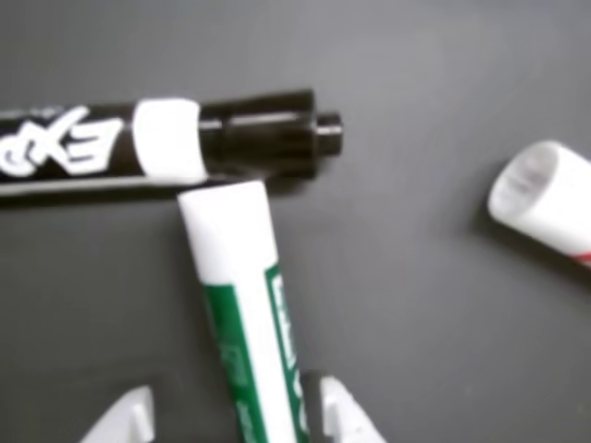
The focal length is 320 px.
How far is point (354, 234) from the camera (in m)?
0.08
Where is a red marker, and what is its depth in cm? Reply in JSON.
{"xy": [546, 197], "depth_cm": 5.9}
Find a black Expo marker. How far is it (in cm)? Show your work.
Pixel: (184, 139)
Edges: (167, 99), (172, 184)
Size in the image = √((172 - 167)² + (184 - 99)²) = 85 px
Actual size ≈ 1.7 cm
Depth = focal length · actual size / size in the image = 320 · 1.7 / 85 = 6.4 cm
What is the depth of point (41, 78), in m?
0.07
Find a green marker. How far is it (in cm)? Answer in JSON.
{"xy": [243, 331], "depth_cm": 6.8}
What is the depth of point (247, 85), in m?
0.07
